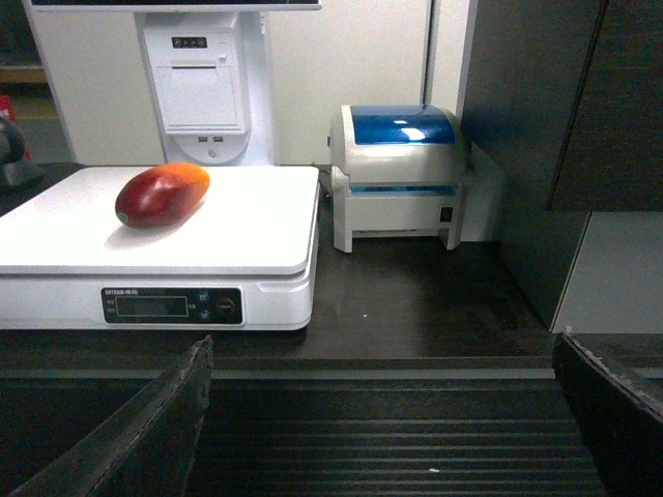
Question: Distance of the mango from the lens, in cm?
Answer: Estimated at 40.3 centimeters.

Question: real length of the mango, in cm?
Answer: Somewhere around 10.4 centimeters.

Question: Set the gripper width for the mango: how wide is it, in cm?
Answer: 6.3 centimeters

